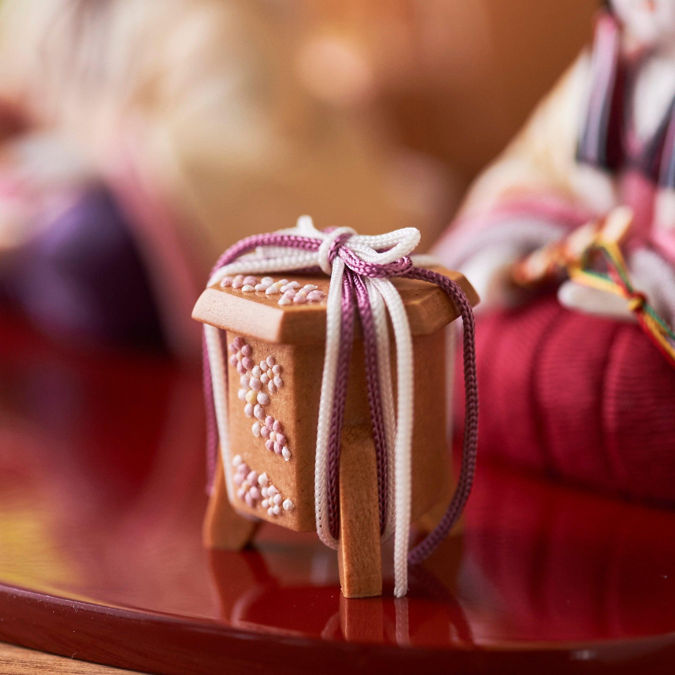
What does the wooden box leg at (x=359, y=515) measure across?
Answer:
0.5cm
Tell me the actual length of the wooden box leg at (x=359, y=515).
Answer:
2.4cm
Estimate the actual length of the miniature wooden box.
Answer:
4.6cm
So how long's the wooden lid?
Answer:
4.0cm
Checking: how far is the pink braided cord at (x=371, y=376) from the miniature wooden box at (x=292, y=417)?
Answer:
1.3cm
